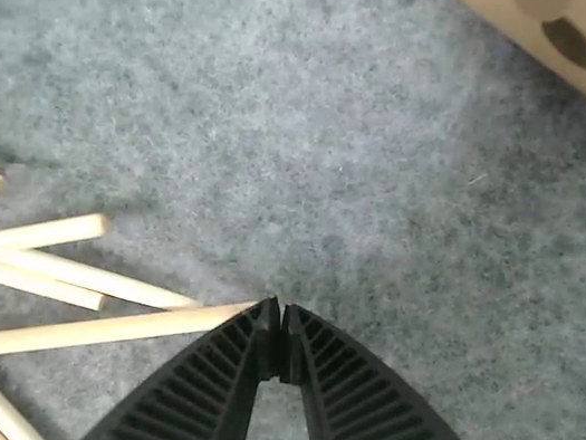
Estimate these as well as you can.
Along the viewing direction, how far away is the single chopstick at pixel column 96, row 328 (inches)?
5.3 in

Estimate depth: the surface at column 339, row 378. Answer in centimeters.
10.1 cm

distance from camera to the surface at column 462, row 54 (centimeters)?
14.0 cm

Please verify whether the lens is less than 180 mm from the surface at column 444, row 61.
Yes

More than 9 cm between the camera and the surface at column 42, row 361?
Yes

